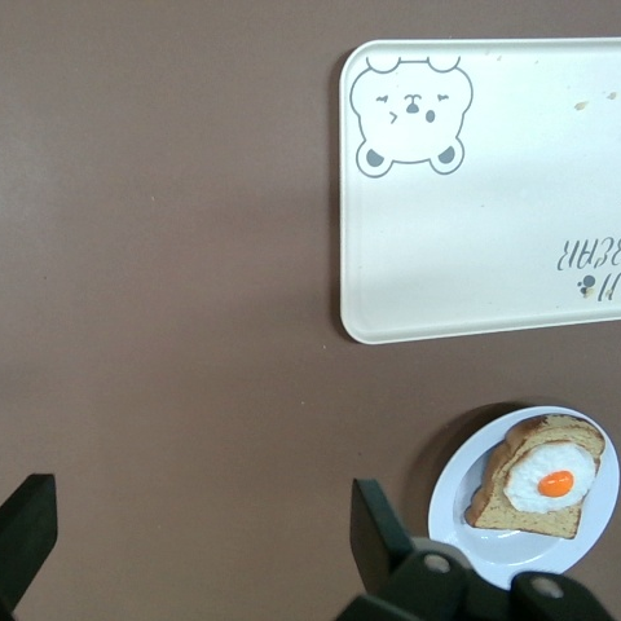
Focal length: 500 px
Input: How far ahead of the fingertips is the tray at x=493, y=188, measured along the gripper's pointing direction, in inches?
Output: 12.7
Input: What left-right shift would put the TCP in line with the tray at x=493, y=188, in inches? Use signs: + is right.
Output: +10.0
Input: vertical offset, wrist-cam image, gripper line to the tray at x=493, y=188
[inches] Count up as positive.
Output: +6.1
